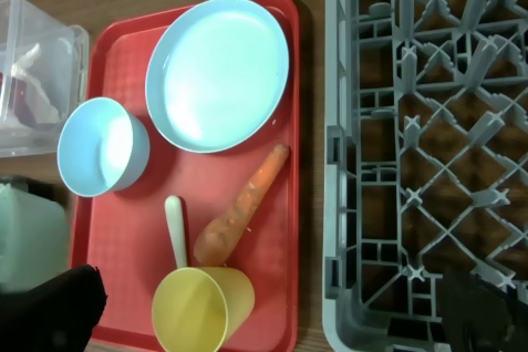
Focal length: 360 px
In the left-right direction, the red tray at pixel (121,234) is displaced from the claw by 18.4 cm to the left.
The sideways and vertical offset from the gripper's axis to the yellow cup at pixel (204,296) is 6.3 cm to the left and 19.7 cm down.
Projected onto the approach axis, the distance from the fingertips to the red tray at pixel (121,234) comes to 28.7 cm.
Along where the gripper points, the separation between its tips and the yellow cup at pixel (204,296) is 18.3 cm.
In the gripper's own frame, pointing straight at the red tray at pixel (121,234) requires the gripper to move down.
